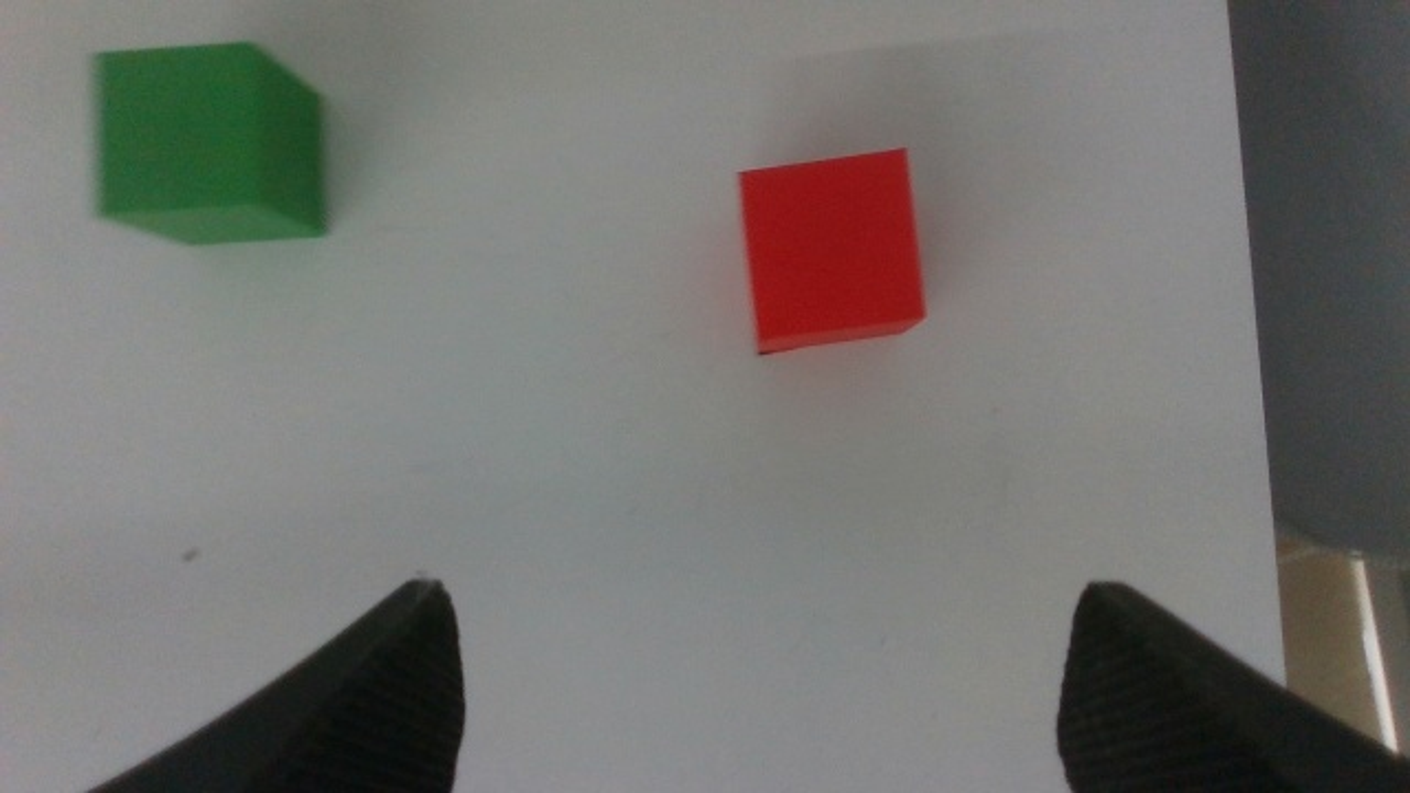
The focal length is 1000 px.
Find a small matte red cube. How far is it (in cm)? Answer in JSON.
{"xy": [831, 247], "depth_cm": 29.0}
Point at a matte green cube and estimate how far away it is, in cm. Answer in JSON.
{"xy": [210, 142], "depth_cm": 29.6}
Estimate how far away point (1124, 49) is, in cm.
33.8
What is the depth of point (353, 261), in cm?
34.6
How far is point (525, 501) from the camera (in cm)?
34.2
